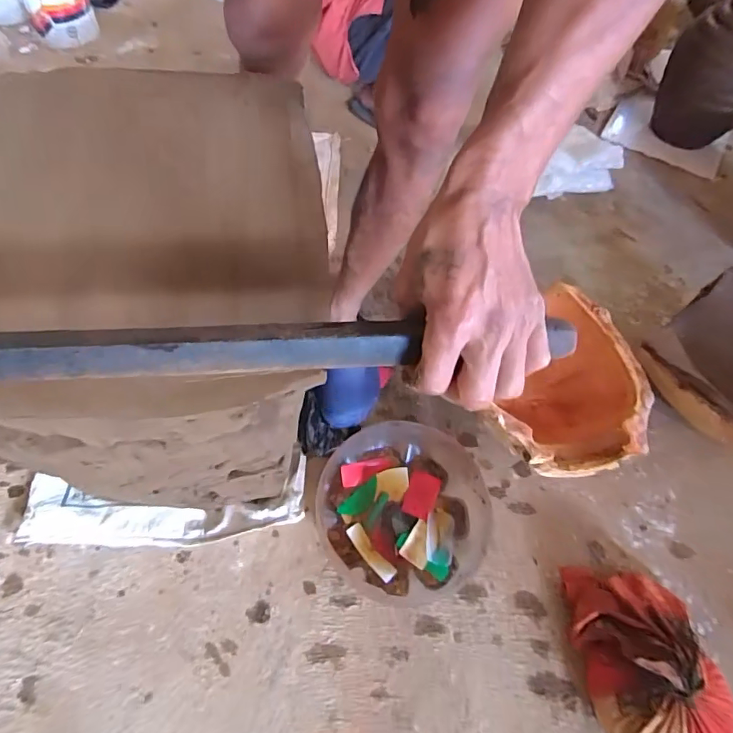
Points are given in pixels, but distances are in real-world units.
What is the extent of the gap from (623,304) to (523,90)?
0.891 meters

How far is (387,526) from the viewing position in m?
0.746

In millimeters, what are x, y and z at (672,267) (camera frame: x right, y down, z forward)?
(688, -223, 1119)

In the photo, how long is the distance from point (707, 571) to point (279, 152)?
95.5 cm

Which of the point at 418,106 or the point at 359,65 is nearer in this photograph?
the point at 418,106

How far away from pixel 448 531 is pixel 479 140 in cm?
60.2

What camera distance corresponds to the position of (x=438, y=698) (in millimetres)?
661

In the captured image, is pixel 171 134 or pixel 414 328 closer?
pixel 414 328

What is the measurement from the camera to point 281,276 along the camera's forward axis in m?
0.417

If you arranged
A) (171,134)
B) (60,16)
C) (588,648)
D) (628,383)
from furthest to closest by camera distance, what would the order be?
(60,16)
(628,383)
(588,648)
(171,134)

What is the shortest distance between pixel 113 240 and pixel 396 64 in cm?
31.7

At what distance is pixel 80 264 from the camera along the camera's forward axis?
39.0 centimetres

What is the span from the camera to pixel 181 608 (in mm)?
684

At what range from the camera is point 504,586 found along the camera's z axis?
735 millimetres

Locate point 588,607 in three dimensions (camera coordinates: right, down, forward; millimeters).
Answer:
(315, 343, 702)

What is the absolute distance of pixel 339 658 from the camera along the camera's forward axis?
67.1cm

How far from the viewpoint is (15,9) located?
1323mm

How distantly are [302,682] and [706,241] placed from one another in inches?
51.17

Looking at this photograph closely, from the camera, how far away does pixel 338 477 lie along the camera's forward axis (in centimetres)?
77.0

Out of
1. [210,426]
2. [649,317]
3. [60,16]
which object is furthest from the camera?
[60,16]

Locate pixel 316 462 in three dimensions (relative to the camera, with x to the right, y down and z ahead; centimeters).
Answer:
(-8.6, 16.0, 79.6)

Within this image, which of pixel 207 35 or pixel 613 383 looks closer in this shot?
pixel 613 383

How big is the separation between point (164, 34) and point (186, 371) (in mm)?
1551
